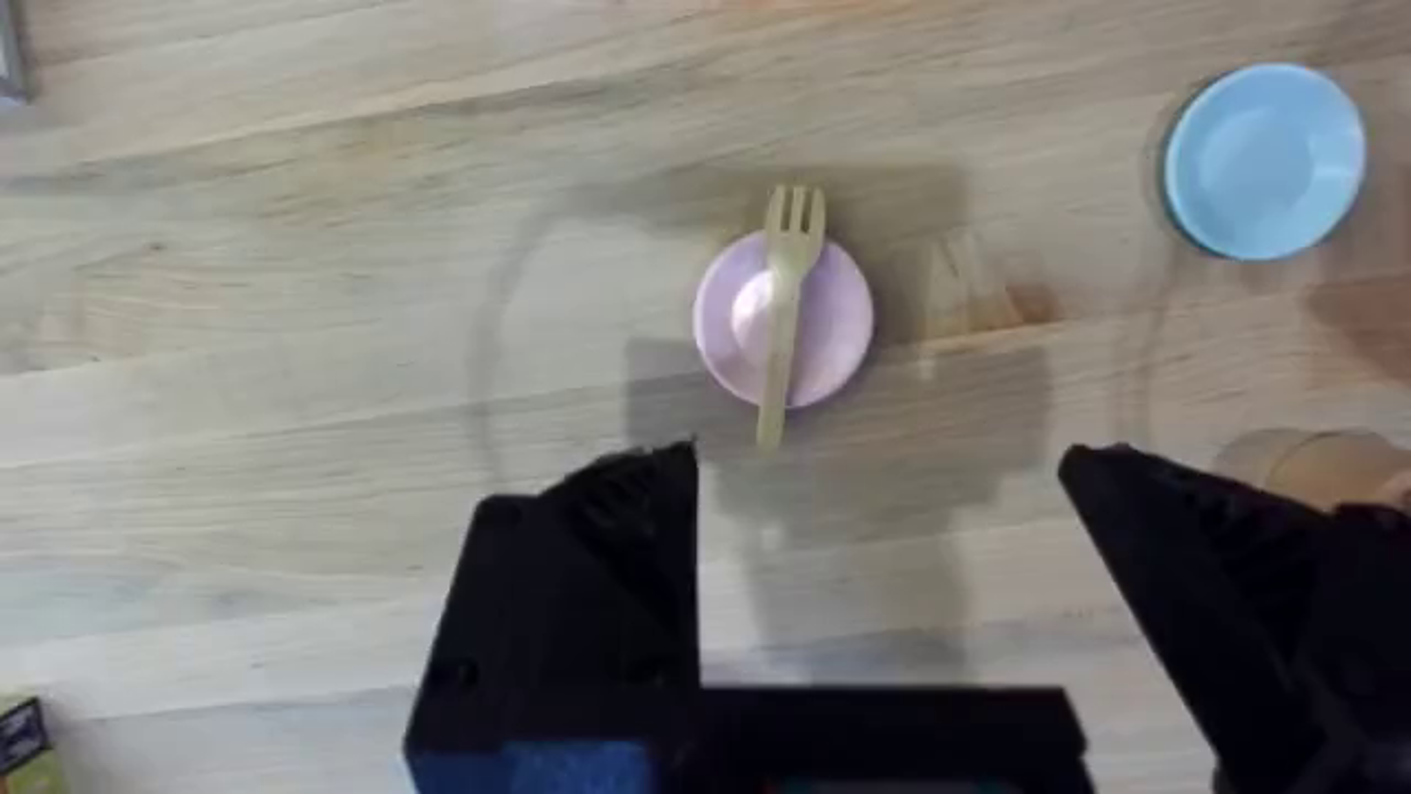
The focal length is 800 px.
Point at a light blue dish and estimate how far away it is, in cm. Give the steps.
Pixel: (1266, 146)
Endpoints: (1165, 162), (1363, 162)
Size in pixels = 1363 − 1165 = 198 px
Real size ≈ 8.0 cm
Depth = focal length × real size / size in pixels = 800 × 8.0 / 198 = 32.3 cm
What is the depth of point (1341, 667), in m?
0.122
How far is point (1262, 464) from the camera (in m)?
0.365
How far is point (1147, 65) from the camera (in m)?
0.343
